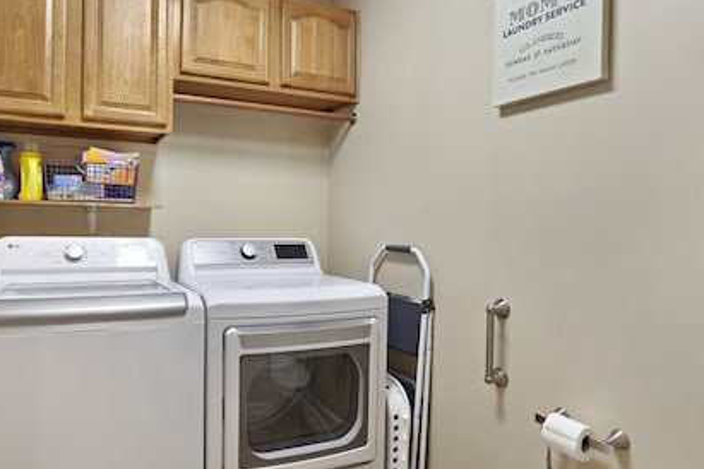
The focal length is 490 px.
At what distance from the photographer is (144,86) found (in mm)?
2022

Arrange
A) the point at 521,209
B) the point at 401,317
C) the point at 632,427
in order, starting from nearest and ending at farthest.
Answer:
1. the point at 632,427
2. the point at 521,209
3. the point at 401,317

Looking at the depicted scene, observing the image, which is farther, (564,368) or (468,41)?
(468,41)

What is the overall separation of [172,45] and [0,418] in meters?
1.59

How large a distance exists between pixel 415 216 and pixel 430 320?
0.45 meters

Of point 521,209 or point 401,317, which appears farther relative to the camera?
point 401,317

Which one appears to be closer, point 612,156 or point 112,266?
point 612,156

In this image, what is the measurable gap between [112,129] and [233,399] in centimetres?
126

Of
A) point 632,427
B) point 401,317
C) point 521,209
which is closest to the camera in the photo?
point 632,427

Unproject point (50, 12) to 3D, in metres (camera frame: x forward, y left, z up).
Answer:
(1.82, 1.18, 0.87)

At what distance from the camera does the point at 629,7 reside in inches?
56.8

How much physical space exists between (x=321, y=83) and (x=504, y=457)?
1816 millimetres

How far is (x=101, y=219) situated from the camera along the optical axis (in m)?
2.25

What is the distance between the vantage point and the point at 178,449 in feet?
5.01

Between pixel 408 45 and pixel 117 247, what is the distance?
5.07ft

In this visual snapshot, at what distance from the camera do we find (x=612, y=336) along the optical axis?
4.83 feet

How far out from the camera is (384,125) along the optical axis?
7.86ft

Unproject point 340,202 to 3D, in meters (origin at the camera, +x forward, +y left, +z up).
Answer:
(2.75, 0.08, 0.17)

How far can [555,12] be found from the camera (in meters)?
1.60

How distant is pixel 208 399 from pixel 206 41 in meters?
1.55

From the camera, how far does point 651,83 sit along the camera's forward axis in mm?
1391

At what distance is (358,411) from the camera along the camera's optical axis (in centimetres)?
191

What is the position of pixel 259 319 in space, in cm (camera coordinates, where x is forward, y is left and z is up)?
(166, 32, -29)
